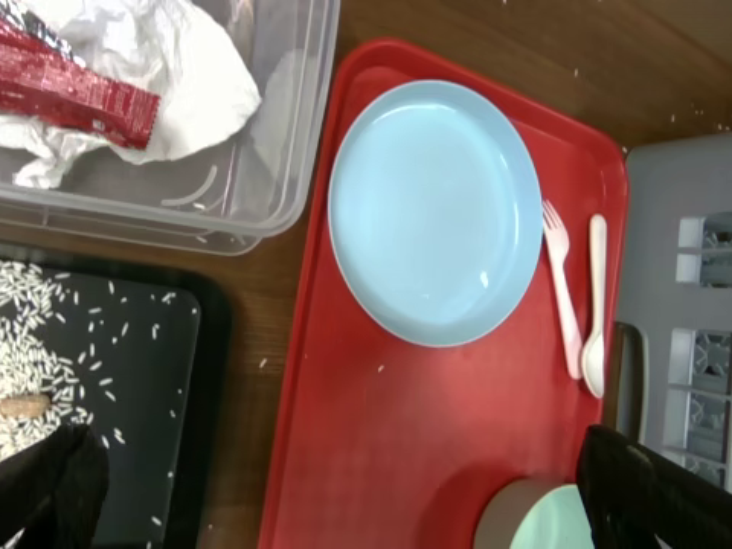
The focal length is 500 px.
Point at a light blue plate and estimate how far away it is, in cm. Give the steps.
Pixel: (435, 195)
Endpoints: (435, 81), (435, 345)
Span in pixels = 345 - 81 = 264 px
Actual span ≈ 18.4 cm
Distance = focal length × actual span / span in pixels = 500 × 18.4 / 264 = 34.8 cm
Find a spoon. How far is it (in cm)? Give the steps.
Pixel: (593, 349)
Endpoints: (591, 394), (598, 214)
Span in pixels = √((598 - 591)² + (394 - 214)²) = 180 px
Actual span ≈ 15.6 cm
Distance = focal length × actual span / span in pixels = 500 × 15.6 / 180 = 43.3 cm
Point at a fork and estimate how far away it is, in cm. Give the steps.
Pixel: (557, 235)
Endpoints: (551, 205), (580, 378)
Span in pixels = √((580 - 551)² + (378 - 205)²) = 175 px
Actual span ≈ 15.1 cm
Distance = focal length × actual span / span in pixels = 500 × 15.1 / 175 = 43.1 cm
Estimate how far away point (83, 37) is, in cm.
23.5
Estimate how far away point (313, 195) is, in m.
0.325
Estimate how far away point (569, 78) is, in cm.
43.3
